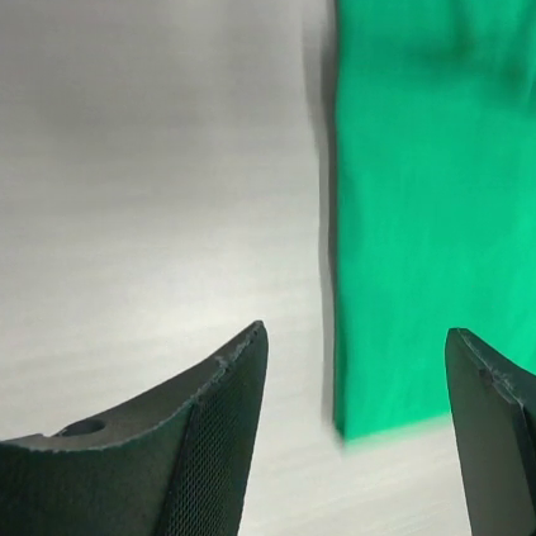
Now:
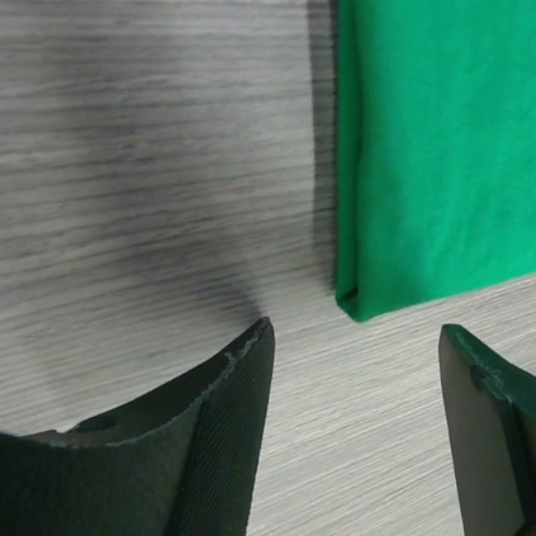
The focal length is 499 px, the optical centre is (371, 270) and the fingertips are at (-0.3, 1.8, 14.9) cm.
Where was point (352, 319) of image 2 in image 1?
[341, 436]
